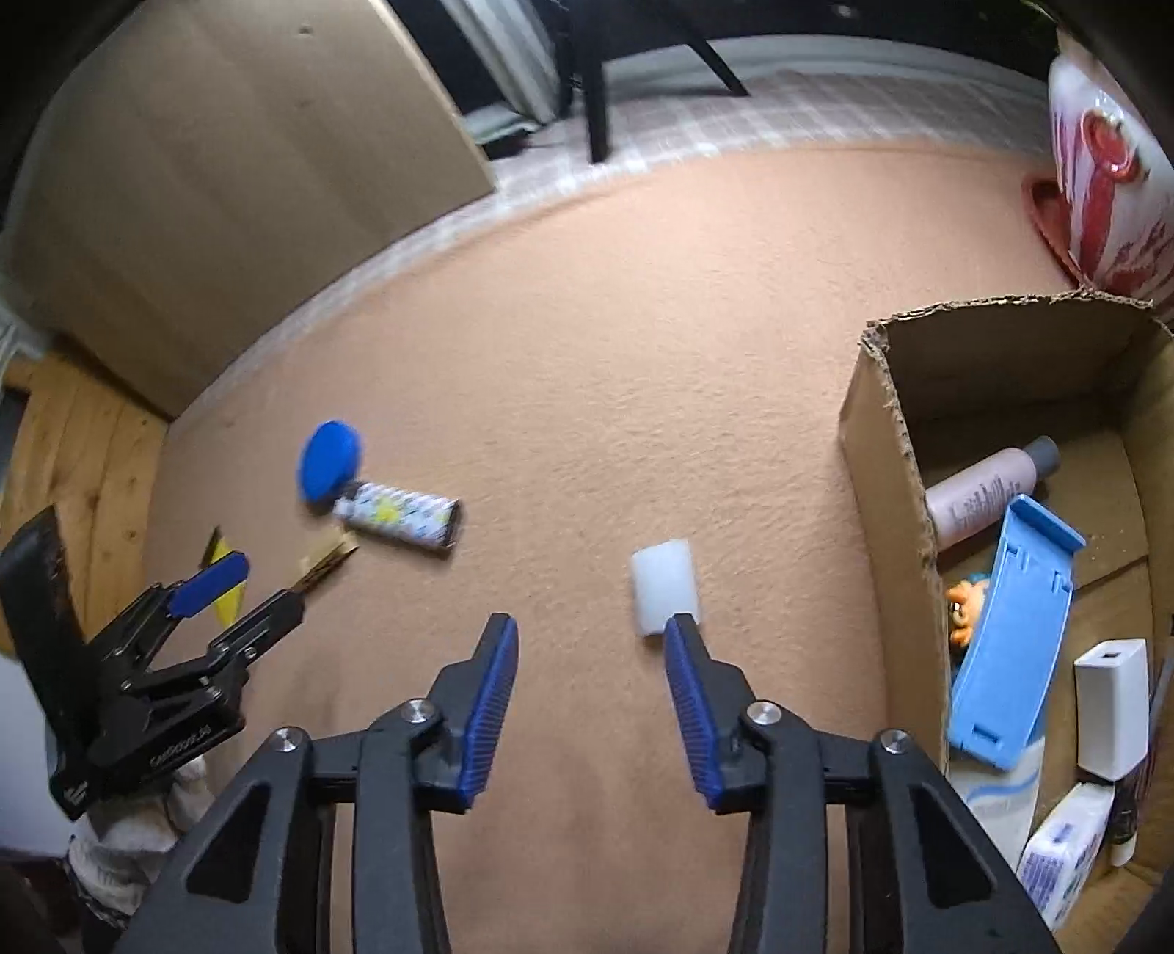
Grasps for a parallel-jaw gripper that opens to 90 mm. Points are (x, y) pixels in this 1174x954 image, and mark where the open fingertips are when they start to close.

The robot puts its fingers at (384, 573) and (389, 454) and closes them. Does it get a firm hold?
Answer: Yes

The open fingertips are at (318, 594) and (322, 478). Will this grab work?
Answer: No

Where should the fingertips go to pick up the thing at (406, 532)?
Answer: [[381, 449], [382, 577]]

